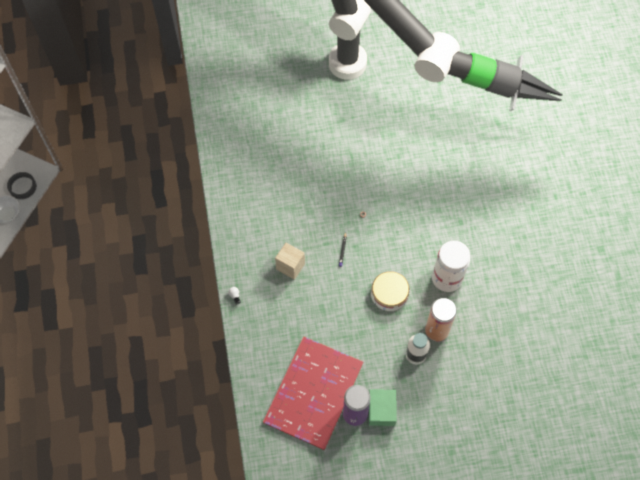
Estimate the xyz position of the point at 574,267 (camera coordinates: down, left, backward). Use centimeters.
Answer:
(6.3, -58.0, -215.7)

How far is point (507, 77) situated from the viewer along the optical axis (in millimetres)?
2024

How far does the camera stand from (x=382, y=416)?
1974mm

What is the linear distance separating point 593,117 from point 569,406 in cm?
73.6

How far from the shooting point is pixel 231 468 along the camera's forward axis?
2.85 metres

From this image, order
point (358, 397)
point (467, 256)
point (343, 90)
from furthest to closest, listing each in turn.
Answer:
point (343, 90), point (467, 256), point (358, 397)

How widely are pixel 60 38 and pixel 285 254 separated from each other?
5.008ft

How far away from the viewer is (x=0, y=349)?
3.01 metres

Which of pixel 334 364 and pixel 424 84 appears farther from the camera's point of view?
pixel 424 84

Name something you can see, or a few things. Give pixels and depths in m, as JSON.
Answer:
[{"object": "can", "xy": [356, 405], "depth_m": 1.887}]

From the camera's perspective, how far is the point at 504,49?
2409mm

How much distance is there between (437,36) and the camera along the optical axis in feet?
6.58

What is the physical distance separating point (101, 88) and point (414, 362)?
1.88m

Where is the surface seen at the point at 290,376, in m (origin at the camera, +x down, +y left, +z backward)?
(0.294, 0.064, -2.038)

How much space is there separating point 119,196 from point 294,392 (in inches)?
57.17

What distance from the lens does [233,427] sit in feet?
9.54

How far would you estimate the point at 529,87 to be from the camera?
6.748ft

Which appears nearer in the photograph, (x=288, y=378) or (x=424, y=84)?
(x=288, y=378)
